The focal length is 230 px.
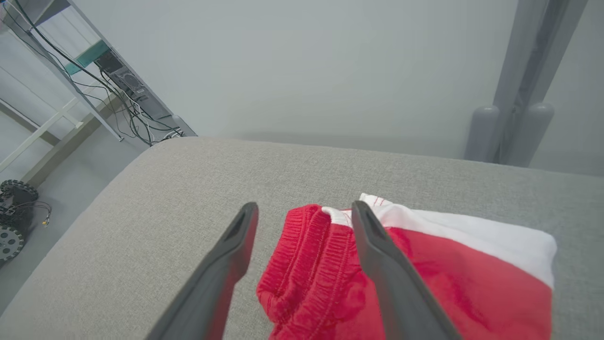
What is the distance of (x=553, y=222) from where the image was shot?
0.169 metres

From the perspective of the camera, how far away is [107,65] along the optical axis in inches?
40.71

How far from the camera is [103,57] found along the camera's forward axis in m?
1.007

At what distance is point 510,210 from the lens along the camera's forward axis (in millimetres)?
184

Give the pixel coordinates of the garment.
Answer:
(478,283)

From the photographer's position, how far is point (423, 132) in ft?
1.516
